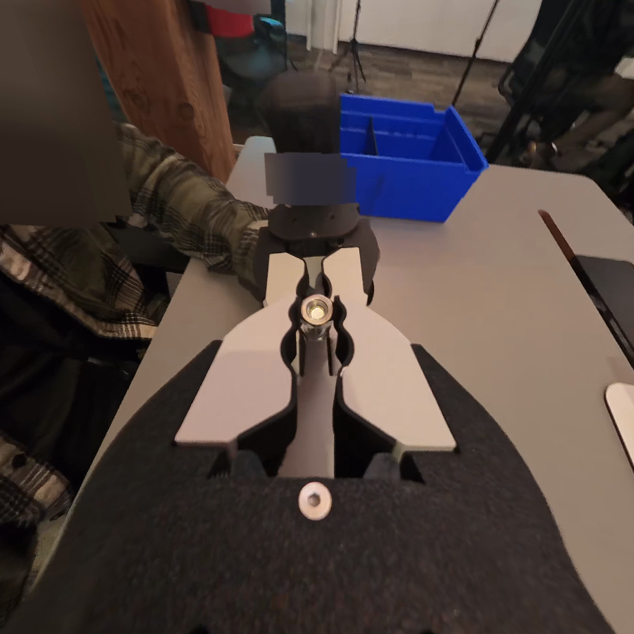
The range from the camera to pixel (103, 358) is 33.4 cm.
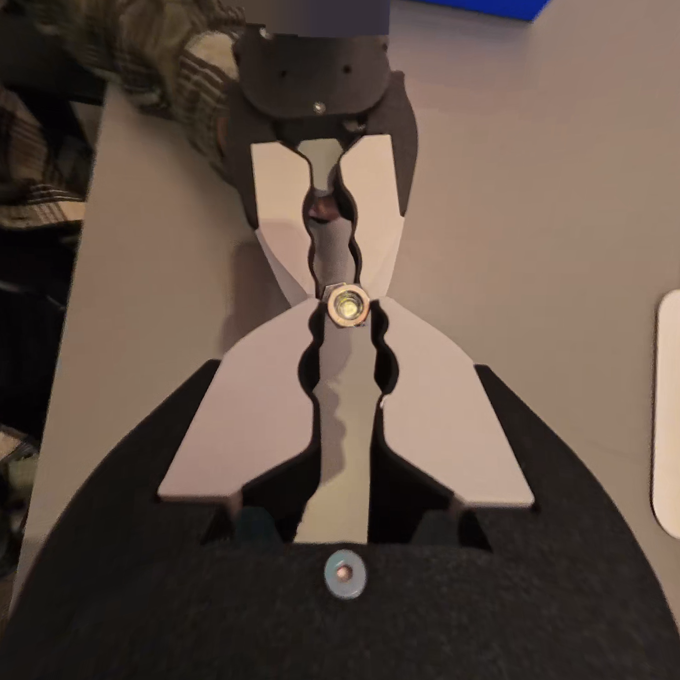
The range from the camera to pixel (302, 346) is 10.1 cm.
